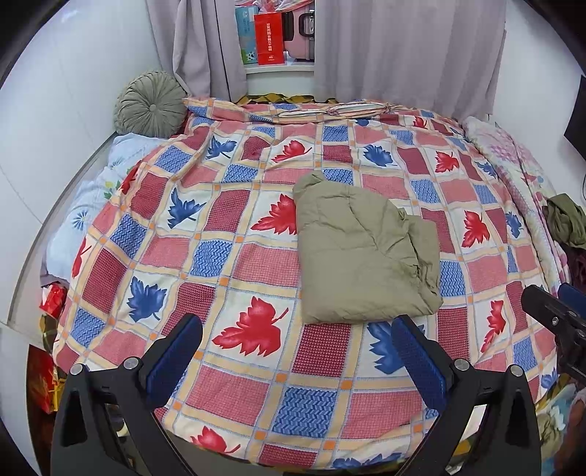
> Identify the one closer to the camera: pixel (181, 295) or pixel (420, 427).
pixel (420, 427)
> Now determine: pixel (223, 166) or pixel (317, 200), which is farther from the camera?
pixel (223, 166)
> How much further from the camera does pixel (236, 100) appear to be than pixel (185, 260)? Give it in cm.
48.7
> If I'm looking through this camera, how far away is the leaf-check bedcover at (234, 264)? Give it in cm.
49.3
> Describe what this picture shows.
A folded khaki garment lies on a bed covered with a red, blue and cream leaf-and-check bedcover, with grey curtains behind it and dark gripper parts at the lower edges.
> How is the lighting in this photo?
The scene is brightly and fairly evenly lit.
